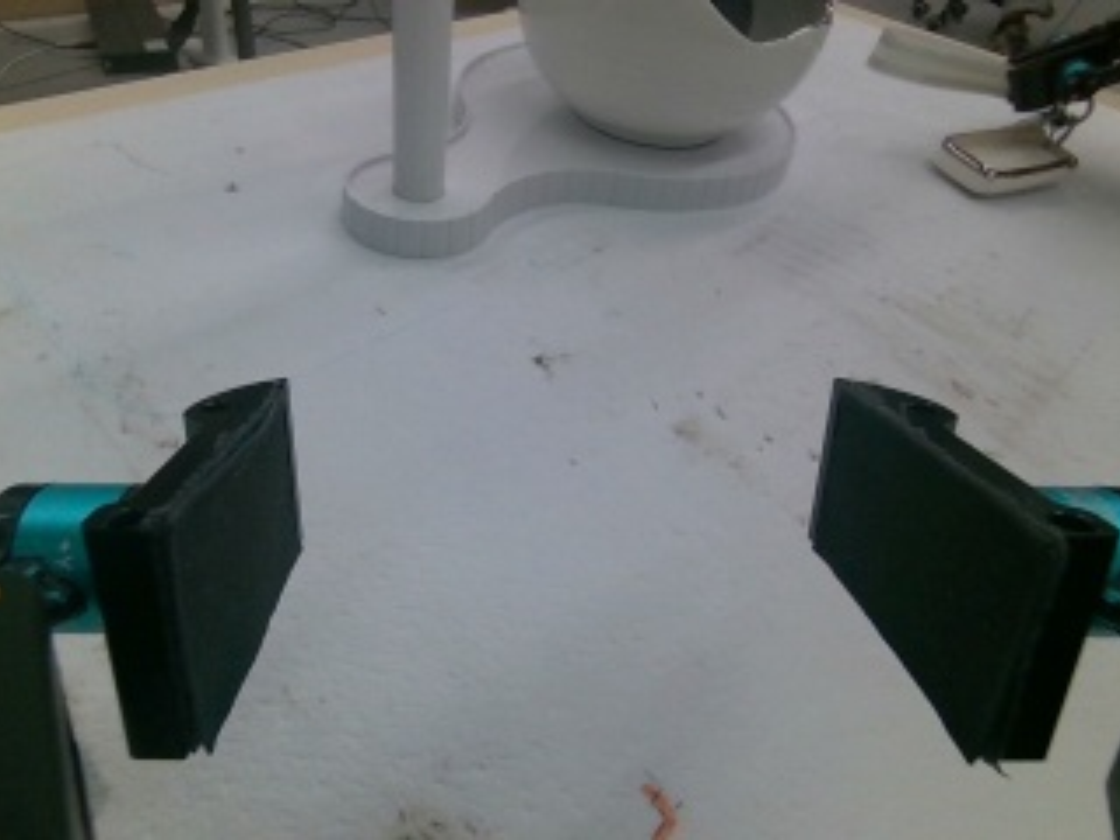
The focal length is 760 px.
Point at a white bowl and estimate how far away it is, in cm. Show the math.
Location: (666, 68)
Edges: (540, 73), (806, 73)
Apparent size = 806 - 540 = 266 px
Actual size ≈ 11.0 cm
Distance from the camera = focal length × actual size / apparent size = 760 × 11.0 / 266 = 31.4 cm
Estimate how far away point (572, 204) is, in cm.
32.7
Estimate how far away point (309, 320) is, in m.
0.25
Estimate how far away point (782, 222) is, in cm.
33.4
